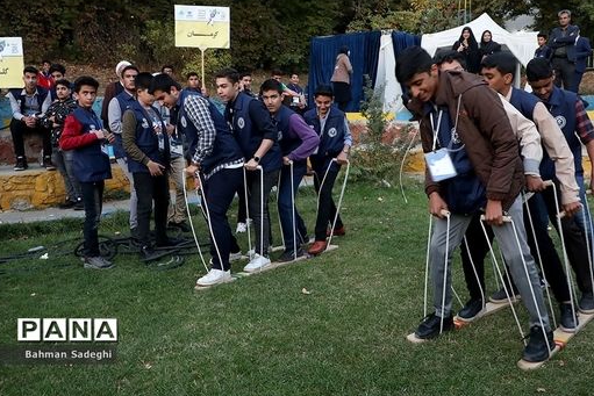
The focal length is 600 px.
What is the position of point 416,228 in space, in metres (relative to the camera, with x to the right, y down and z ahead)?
(1.42, 0.36, 7.07)

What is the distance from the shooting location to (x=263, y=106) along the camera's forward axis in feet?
18.3

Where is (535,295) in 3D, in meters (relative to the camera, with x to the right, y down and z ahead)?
(1.42, 0.58, 3.54)

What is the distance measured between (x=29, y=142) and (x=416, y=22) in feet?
51.7

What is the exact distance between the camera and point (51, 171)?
8770 millimetres

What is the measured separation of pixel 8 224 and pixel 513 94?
642cm

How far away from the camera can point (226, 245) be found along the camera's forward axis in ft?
17.5

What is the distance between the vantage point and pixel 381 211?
809 centimetres

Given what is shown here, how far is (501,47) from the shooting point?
12819 millimetres

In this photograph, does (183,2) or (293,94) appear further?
(183,2)

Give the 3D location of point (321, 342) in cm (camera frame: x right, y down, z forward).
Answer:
(16, 97, 402)

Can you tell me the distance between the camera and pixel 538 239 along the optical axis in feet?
13.3

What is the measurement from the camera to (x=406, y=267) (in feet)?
18.2

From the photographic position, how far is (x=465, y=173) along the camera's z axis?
351 centimetres

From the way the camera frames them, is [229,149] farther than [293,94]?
No

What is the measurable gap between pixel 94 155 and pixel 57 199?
10.5 ft

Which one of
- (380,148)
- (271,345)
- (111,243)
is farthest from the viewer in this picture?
(380,148)

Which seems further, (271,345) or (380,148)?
(380,148)

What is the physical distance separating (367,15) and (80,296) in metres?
21.2

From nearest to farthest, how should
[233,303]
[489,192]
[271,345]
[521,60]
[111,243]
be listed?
[489,192] → [271,345] → [233,303] → [111,243] → [521,60]

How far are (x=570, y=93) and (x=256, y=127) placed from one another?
2661 mm

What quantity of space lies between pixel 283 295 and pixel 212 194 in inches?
43.4

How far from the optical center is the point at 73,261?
635 cm
